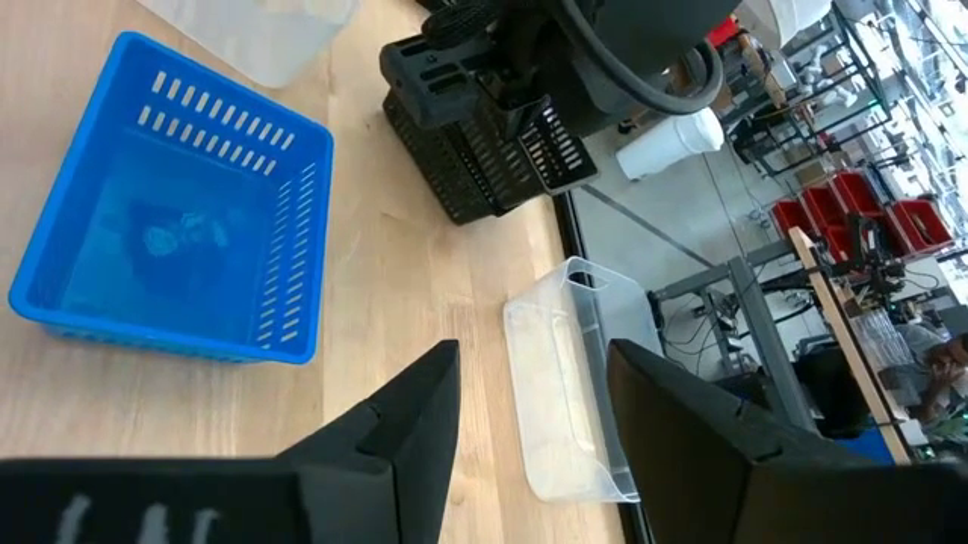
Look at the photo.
Is the blue basket located at <173, 263> sitting left or right of the fingertips?

Pretty sure it's left.

What forward advance puts the fingertips level with the black basket located at <489, 173> (cm)?

Approximately 30.4 centimetres.

Report the distance the blue basket located at <173, 263> lies ahead of the fingertips along the gripper's heading. Answer in cm.

About 14.8 centimetres along the axis.

Lateral shift needed to align the end effector with the black basket located at <489, 173> (cm)?

My estimate is 0.9 centimetres left.

